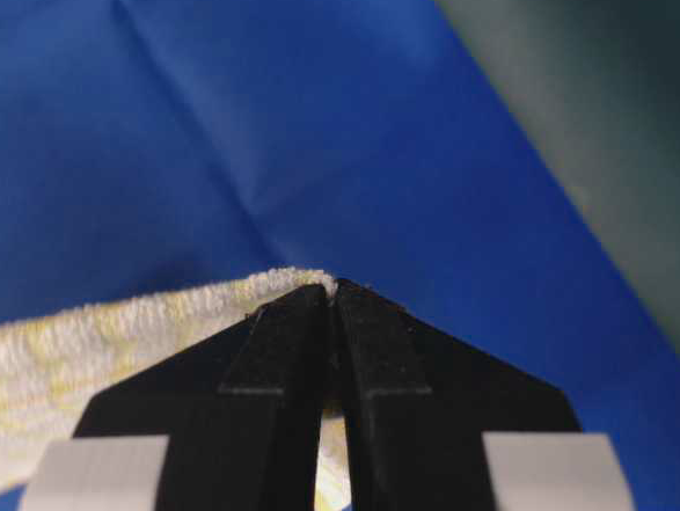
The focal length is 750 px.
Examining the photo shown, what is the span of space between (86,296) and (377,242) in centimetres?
12.6

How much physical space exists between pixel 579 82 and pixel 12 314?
257mm

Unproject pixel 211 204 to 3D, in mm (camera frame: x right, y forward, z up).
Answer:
(-57, 333, 22)

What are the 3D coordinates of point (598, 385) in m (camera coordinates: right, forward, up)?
(0.104, 0.304, -0.052)

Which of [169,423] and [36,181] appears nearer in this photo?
[169,423]

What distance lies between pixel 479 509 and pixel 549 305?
248 millimetres

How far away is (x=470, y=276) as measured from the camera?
31.8cm

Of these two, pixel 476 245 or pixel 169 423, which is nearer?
pixel 169 423

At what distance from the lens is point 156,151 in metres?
0.342

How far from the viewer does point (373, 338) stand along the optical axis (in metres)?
0.110

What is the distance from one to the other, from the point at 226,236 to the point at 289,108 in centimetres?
6.8

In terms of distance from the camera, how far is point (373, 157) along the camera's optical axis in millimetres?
340

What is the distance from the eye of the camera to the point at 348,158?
0.340 meters

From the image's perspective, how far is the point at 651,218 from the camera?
0.964ft

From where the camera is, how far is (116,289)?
0.321m

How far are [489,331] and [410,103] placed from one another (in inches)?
4.41

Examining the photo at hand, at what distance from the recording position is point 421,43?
1.177ft

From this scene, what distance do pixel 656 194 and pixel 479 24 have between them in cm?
10.9

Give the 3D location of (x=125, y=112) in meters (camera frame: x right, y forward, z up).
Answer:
(-0.099, 0.348, 0.066)

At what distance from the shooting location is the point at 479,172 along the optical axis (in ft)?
1.099
